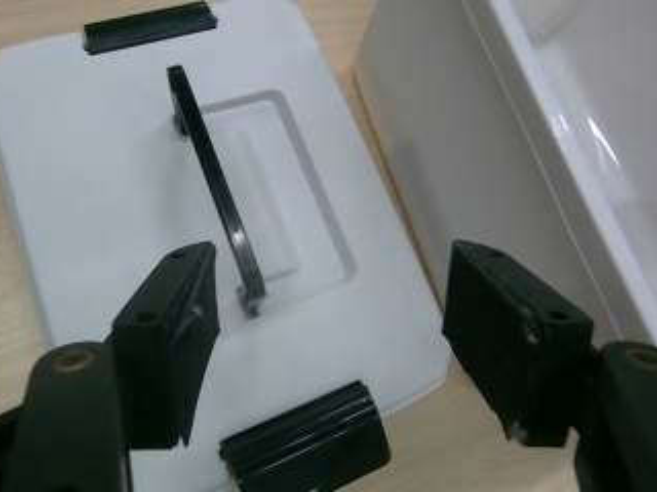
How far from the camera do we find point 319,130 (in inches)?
9.36

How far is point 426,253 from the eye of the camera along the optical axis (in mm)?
250

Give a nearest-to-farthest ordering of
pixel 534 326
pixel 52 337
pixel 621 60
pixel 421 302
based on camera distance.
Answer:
pixel 534 326, pixel 52 337, pixel 421 302, pixel 621 60

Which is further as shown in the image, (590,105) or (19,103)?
(590,105)

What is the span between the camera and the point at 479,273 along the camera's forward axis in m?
0.09

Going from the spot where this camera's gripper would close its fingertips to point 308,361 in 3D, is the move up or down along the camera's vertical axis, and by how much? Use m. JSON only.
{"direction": "down", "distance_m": 0.046}

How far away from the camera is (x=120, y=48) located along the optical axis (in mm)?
219

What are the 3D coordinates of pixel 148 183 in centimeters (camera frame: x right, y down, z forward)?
(-8.6, -3.0, 20.5)

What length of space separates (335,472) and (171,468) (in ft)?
0.23

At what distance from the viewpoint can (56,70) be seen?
0.678 feet

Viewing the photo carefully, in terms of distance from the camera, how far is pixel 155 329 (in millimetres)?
68

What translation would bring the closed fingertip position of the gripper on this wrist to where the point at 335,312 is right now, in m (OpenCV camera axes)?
(0.003, 0.024, 0.100)

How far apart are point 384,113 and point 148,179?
5.23 inches

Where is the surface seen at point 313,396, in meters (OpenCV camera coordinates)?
(-0.007, 0.068, 0.201)

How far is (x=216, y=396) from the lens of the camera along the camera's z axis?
19.0cm

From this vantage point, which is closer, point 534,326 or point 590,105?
point 534,326

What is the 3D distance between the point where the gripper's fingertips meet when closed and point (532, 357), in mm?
53

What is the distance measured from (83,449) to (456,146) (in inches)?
7.27

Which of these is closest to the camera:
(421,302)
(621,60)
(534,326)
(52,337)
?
(534,326)

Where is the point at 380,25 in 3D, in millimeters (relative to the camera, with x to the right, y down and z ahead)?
(26, -113, 231)

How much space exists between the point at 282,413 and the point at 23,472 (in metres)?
0.16

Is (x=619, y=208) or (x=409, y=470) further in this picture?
(x=619, y=208)

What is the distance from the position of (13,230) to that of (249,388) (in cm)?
14.2

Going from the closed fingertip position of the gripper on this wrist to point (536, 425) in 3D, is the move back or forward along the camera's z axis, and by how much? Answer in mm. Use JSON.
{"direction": "back", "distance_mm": 37}

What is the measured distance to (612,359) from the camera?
7.0cm

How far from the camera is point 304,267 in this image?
0.22 m

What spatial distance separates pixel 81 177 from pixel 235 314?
0.10 m
